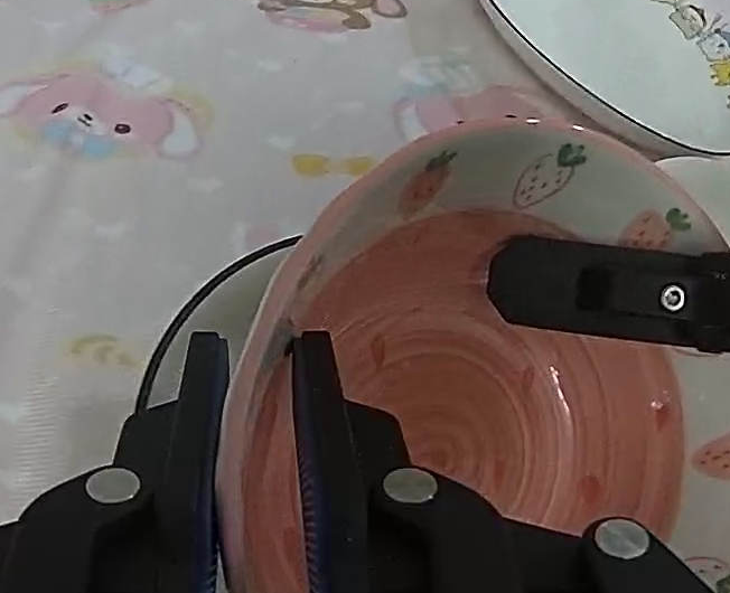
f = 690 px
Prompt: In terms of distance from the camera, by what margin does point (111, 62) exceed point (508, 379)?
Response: 8.6 cm

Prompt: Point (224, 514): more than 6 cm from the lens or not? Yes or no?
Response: yes

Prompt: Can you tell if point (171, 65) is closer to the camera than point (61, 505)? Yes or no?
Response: no

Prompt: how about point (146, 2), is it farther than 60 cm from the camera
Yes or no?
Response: no

